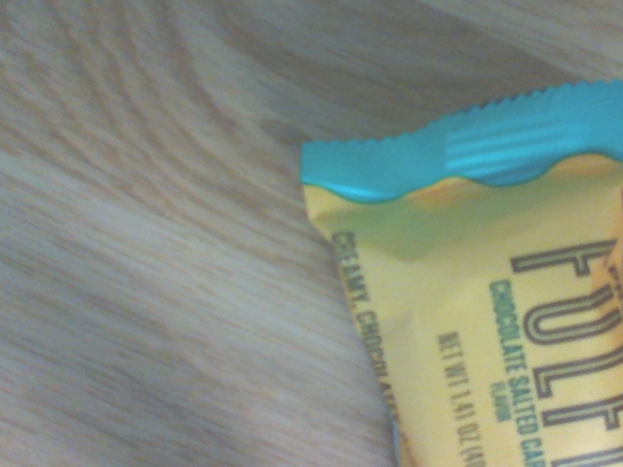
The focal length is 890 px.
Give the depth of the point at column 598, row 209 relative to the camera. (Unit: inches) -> 5.4 inches
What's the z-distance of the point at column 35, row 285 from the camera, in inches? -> 5.8 inches
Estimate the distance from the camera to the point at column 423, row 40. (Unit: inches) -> 6.1 inches
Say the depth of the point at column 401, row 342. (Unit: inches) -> 5.3 inches
